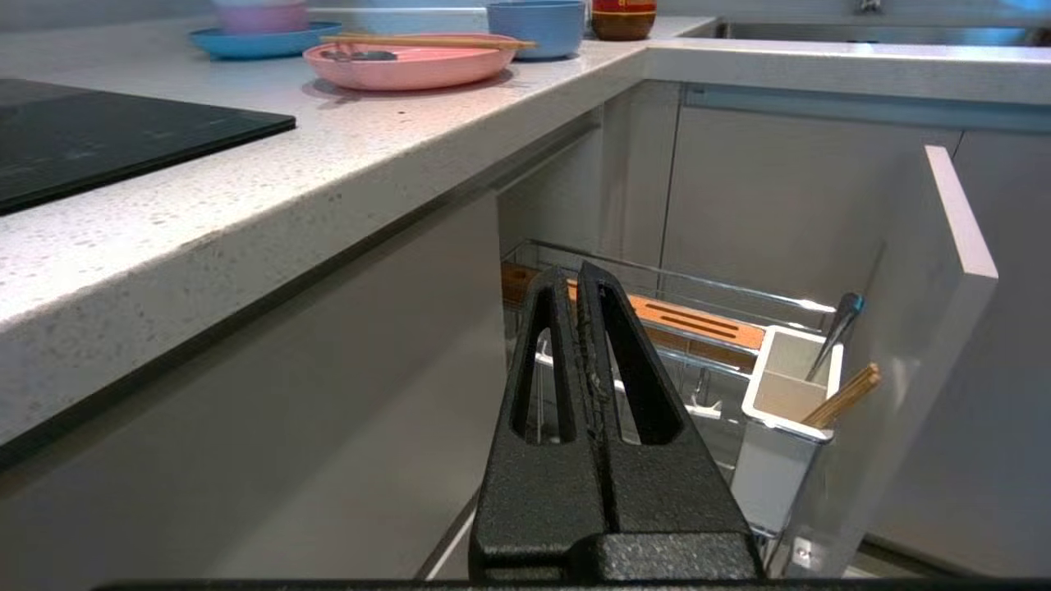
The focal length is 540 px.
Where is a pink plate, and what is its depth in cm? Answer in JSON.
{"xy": [410, 70], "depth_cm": 44.0}
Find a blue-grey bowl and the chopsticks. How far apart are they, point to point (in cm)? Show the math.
Blue-grey bowl: pixel (534, 28), depth: about 56.3 cm
Chopsticks: pixel (427, 40), depth: about 55.7 cm
Offset across the image: about 11.4 cm
Depth offset = 56.3 - 55.7 = 0.6 cm
Distance = sqrt(offset across the image^2 + depth offset^2) = sqrt(11.4^2 + 0.6^2) = 11.4 cm
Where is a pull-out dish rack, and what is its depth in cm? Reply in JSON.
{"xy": [672, 281], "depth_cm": 83.3}
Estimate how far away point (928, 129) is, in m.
0.585
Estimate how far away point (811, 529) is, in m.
0.569
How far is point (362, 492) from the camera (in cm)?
41.1
